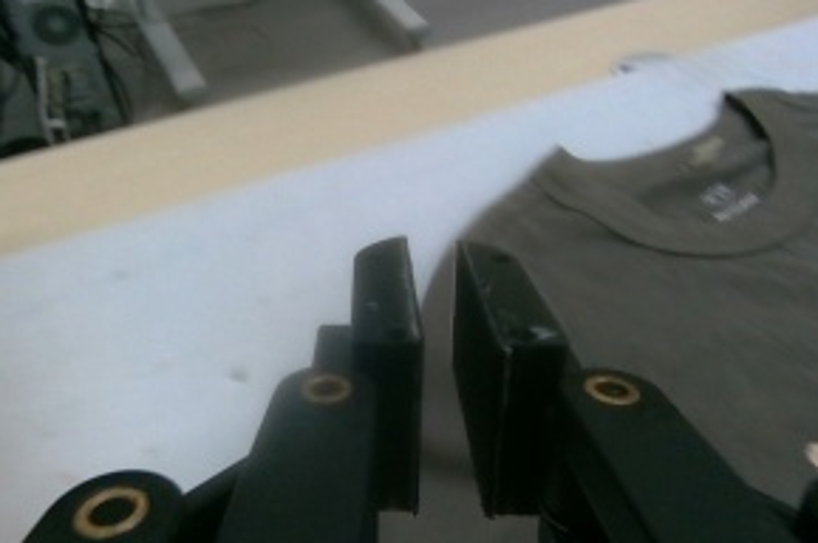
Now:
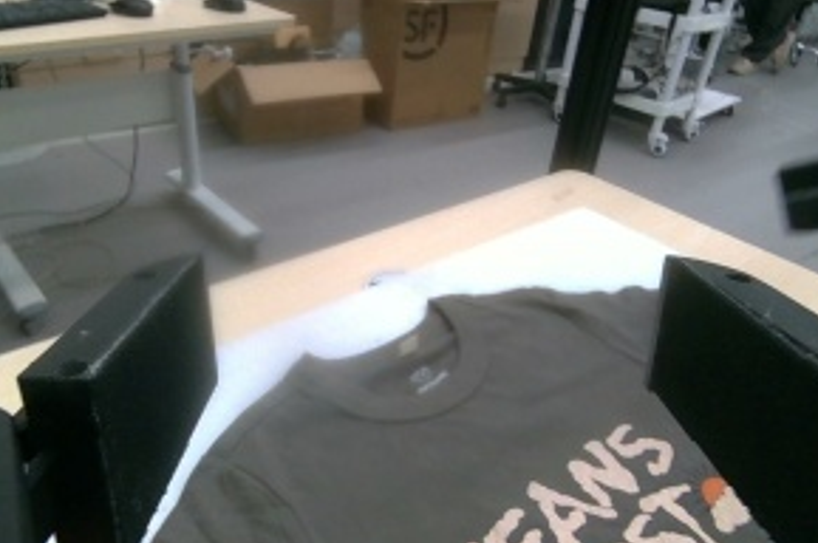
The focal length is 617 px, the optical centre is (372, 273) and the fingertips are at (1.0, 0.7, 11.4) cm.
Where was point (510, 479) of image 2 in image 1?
out of view
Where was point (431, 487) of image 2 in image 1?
[749, 353]
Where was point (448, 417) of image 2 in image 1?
[765, 258]
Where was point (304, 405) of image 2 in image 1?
[557, 218]
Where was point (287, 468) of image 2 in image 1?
[542, 298]
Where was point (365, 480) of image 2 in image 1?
[651, 328]
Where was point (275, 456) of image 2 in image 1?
[526, 281]
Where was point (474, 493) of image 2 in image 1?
[814, 371]
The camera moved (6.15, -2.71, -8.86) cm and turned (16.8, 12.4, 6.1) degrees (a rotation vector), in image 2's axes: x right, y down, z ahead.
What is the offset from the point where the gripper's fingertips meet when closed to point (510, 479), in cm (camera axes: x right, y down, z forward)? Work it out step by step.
Match in image 1: out of view, so can't triangulate
Depth by eye ~ 32.4 cm
Right of the camera = (x - centre x) * depth / focal length = (510 - 372) * 32.4 / 617 = 7.2 cm
Down from the camera = (y - centre y) * depth / focal length = (479 - 273) * 32.4 / 617 = 10.8 cm
Offset = (right, down, depth) - fingertips = (7.2, 10.8, 32.4) - (1.0, 0.7, 11.4) = (6.2, 10.1, 21.0) cm
Between the fingers? no
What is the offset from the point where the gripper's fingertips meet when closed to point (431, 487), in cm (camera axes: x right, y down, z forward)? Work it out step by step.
Match in image 1: (749, 353)
Lens distortion: small
With the camera's turn undone = (749, 353) rotated by (-16.8, -12.4, -6.1) degrees = (619, 497)
Disparity in x = 619 - 431 = 188 px
Pixels from centre = 619 - 372 = 247 px
Depth = (focal length * move right - pixels from centre * move ahead) / disparity = (617 * 6.15 - 247 * (-8.86)) / 188 = (3794.55 - (-2188.42)) / 188 = 5982.97 / 188 = 31.8 cm
Right of the camera = (x - centre x) * depth / focal length = (431 - 372) * 31.8 / 617 = 3.0 cm
Down from the camera = (y - centre y) * depth / focal length = (487 - 273) * 31.8 / 617 = 11.0 cm
Offset = (right, down, depth) - fingertips = (3.0, 11.0, 31.8) - (1.0, 0.7, 11.4) = (2.0, 10.3, 20.4) cm
Between the fingers? no
